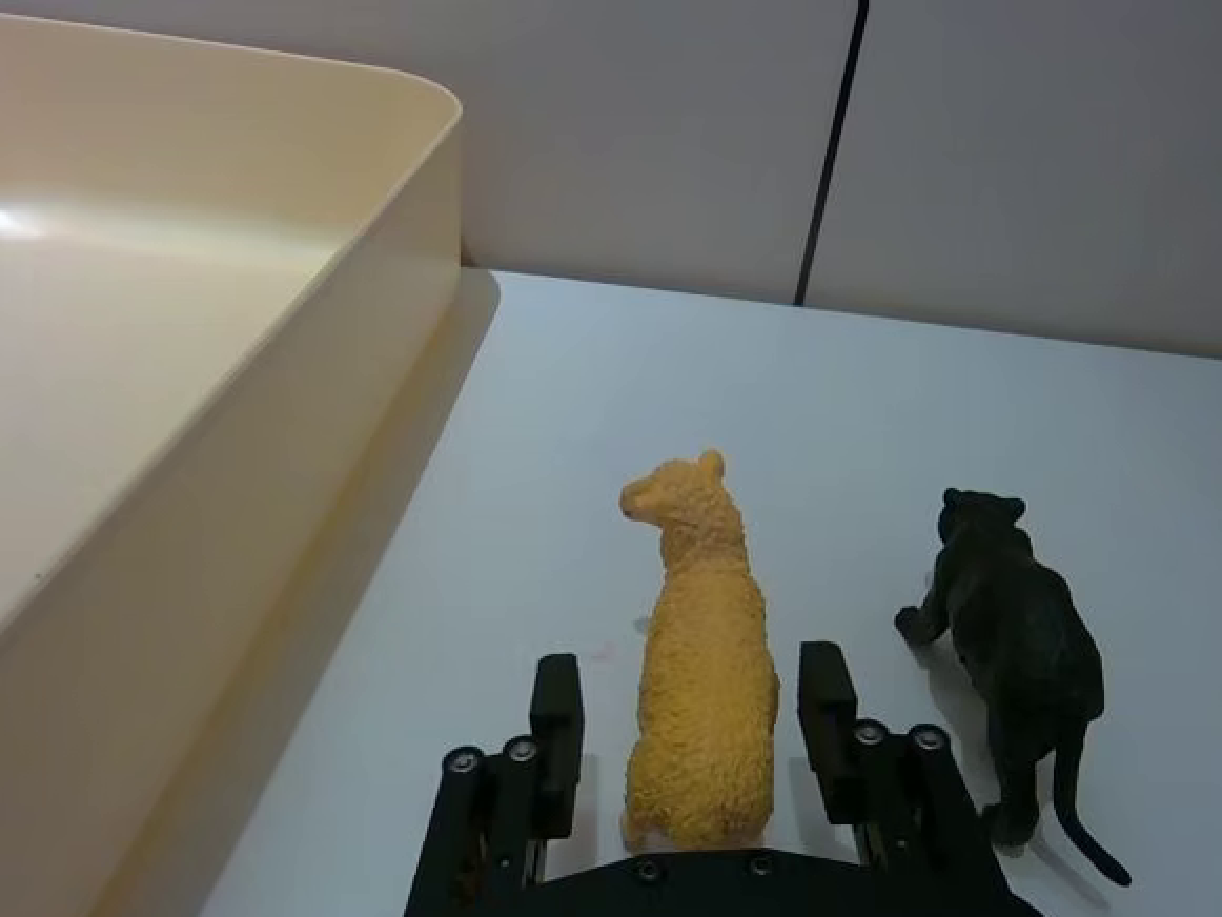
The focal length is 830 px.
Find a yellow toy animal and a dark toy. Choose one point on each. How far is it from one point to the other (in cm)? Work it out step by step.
Yellow toy animal: pixel (699, 772), depth ≈ 14.9 cm
Dark toy: pixel (1025, 646), depth ≈ 17.3 cm
Difference across the image ≈ 7.2 cm
Depth difference = 17.3 − 14.9 = 2.4 cm
Distance = √(difference across the image² + depth difference²) = √(7.2² + 2.4²) = 7.6 cm
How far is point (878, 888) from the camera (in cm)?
10.9
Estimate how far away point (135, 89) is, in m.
0.330
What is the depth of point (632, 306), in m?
0.364
